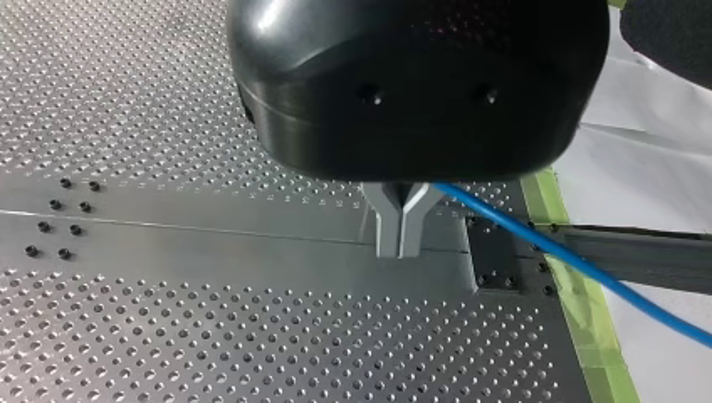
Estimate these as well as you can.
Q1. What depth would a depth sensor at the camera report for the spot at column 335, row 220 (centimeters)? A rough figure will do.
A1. roughly 58 cm

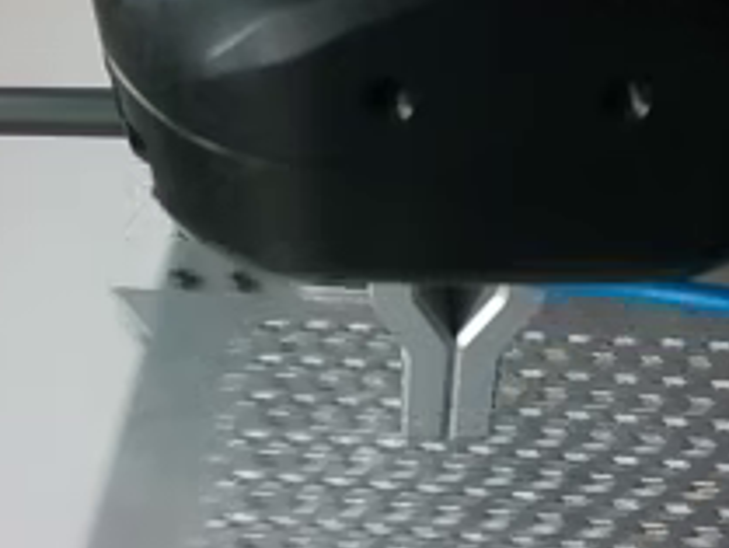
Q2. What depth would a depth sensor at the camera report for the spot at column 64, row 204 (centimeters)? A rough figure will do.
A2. roughly 155 cm

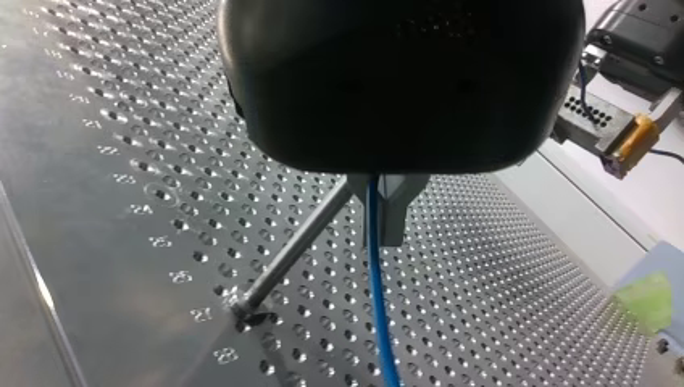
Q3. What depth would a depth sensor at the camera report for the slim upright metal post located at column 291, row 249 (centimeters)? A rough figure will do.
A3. roughly 20 cm

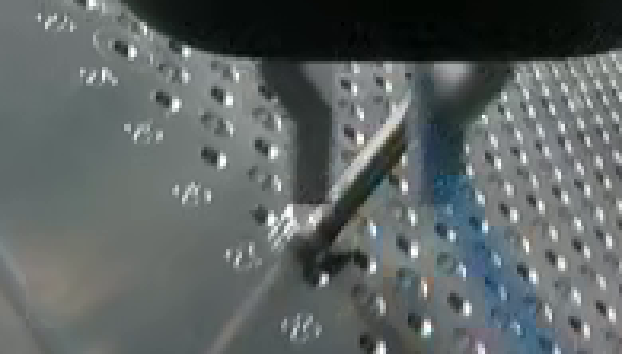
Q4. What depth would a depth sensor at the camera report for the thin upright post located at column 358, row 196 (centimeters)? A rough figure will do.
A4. roughly 22 cm

